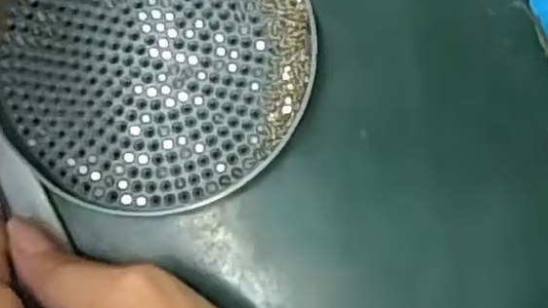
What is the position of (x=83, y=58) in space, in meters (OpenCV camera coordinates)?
(-0.068, -0.034, 0.265)

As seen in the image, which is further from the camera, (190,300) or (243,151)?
(243,151)

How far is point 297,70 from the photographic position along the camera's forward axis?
0.844 ft

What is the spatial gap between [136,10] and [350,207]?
0.104m

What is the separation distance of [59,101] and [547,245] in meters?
0.179

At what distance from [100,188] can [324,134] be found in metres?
0.081

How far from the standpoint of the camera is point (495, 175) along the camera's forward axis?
267 mm

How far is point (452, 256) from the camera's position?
0.260 metres

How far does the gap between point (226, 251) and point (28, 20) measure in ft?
0.357

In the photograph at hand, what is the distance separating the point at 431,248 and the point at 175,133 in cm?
9.7

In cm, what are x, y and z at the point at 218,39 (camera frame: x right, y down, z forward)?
(-2.0, -4.1, 26.3)

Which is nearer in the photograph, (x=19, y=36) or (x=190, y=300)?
(x=190, y=300)

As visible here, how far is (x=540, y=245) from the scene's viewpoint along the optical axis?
0.863ft

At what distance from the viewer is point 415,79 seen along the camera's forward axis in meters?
0.268

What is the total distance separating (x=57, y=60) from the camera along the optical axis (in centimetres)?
26.5

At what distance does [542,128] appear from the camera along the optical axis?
0.882 feet

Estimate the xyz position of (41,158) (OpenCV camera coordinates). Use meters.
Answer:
(-0.081, 0.001, 0.263)

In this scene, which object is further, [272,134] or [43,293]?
[272,134]

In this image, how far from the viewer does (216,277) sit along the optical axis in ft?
0.867

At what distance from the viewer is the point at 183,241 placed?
26.3 cm

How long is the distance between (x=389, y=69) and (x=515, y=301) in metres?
0.090
